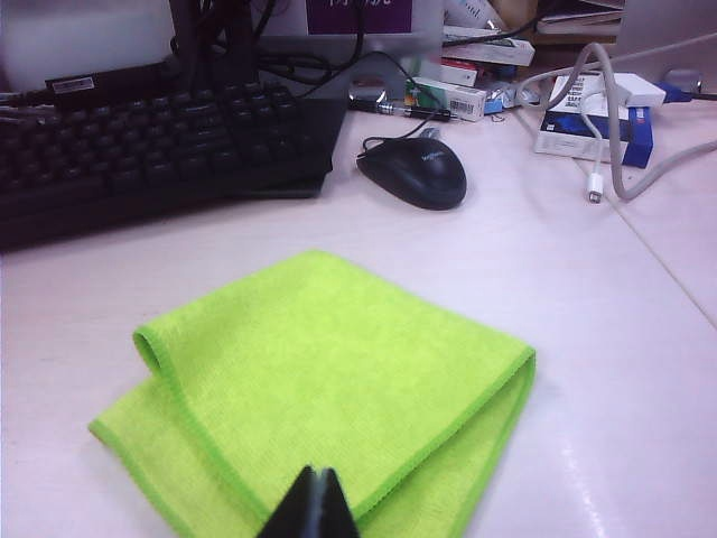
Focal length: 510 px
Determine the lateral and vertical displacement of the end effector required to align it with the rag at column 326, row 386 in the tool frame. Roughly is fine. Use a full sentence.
Move the gripper 1 centimeter to the left and 9 centimeters down.

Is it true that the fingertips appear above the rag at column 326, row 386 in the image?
No.

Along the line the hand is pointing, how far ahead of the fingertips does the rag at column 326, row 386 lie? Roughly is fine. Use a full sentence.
The approach-axis offset between the TCP and the rag at column 326, row 386 is 12 centimeters.

